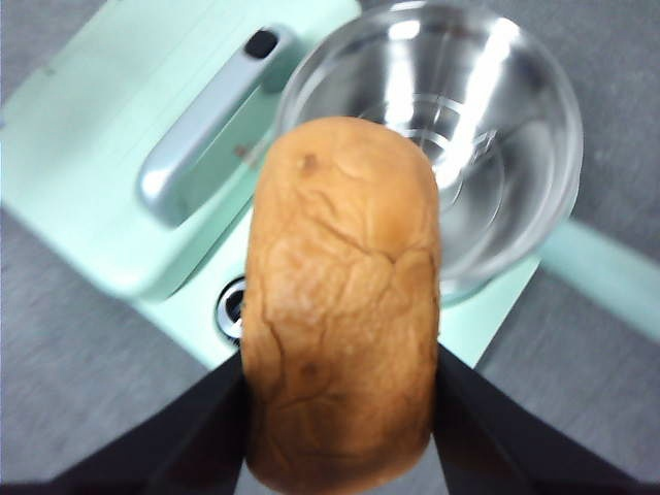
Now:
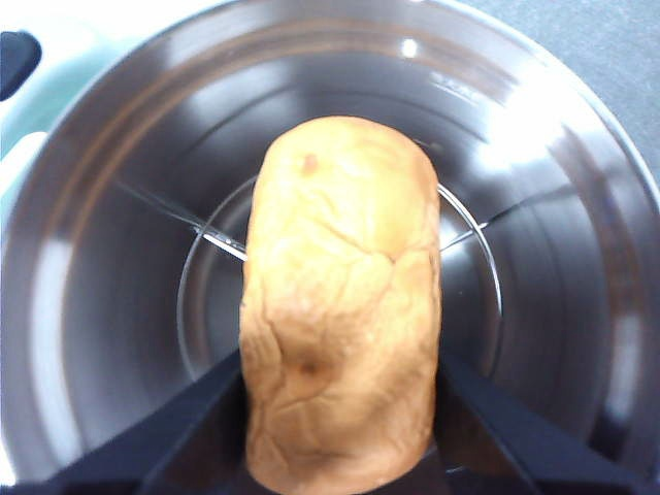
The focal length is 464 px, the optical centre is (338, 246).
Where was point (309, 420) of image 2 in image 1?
moved
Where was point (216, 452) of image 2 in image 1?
on the gripper
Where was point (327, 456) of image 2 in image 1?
moved
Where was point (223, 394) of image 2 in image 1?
on the gripper
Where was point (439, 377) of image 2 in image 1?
on the gripper
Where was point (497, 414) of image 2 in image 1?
on the gripper
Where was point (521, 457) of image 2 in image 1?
on the gripper
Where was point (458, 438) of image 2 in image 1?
on the gripper
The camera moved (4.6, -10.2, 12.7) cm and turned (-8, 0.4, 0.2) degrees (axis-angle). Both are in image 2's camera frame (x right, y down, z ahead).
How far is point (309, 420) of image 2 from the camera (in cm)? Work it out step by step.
Same point in image 1: it moved, so can't triangulate
Estimated depth ≈ 8.8 cm
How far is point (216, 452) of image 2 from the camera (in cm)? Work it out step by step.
Same point in image 1: it moves with the camera, so can't triangulate
Estimated depth ≈ 9.2 cm
